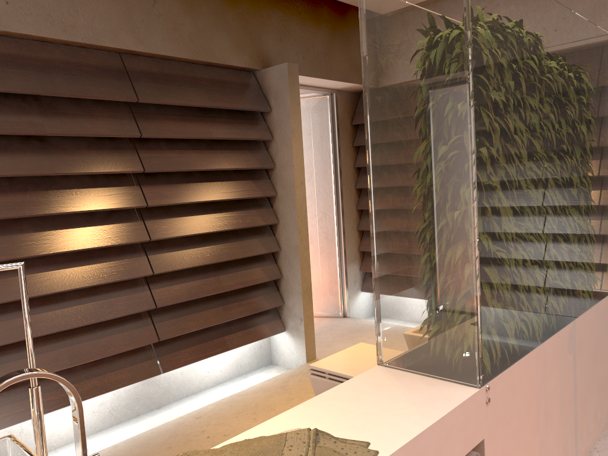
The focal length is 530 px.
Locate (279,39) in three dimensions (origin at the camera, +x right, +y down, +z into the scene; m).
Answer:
(-0.17, -1.32, 3.70)

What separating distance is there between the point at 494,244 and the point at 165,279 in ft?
6.75

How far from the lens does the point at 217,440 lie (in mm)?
2550

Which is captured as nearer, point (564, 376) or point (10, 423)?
point (564, 376)

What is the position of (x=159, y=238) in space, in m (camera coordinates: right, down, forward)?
(-0.81, 0.06, 2.94)

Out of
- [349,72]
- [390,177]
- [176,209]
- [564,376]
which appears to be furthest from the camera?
[349,72]

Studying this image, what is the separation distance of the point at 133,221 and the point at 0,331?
83 cm

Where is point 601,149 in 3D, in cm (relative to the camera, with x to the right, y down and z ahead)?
(131, -35, 232)

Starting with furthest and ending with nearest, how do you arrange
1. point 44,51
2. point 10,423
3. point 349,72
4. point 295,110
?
point 349,72 > point 295,110 > point 44,51 > point 10,423

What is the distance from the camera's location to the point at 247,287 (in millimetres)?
3526

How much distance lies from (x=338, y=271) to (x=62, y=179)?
2.61 meters

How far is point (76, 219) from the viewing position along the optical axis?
2.68 meters

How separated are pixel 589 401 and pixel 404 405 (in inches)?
50.9

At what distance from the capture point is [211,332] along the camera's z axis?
129 inches

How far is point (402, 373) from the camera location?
163 centimetres

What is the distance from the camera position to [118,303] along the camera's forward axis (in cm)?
280

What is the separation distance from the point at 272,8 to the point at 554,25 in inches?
88.2

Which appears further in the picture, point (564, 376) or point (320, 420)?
point (564, 376)

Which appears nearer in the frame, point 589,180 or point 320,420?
point 320,420

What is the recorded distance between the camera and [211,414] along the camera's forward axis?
2.86m

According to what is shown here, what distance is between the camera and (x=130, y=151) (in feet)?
9.42

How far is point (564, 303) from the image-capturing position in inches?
78.3

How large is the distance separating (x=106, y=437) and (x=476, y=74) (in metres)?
2.56
